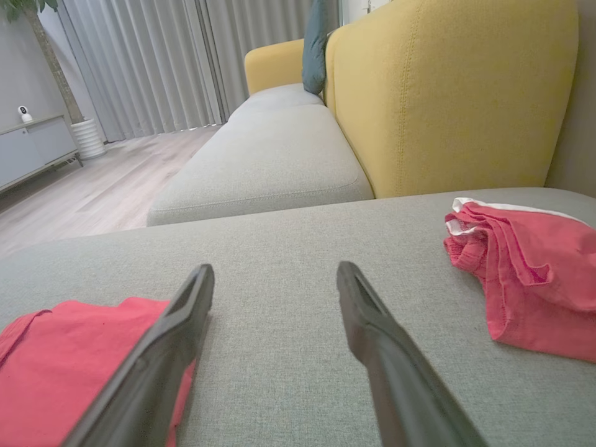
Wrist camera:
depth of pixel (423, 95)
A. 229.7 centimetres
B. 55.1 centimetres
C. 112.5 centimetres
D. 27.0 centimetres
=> B
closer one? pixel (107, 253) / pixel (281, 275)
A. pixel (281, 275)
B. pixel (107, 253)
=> A
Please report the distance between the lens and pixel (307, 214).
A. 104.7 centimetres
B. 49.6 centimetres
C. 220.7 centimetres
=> B
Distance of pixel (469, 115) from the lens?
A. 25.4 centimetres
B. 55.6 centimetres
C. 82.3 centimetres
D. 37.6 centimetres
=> B
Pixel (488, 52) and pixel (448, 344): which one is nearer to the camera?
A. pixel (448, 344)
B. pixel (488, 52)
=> A
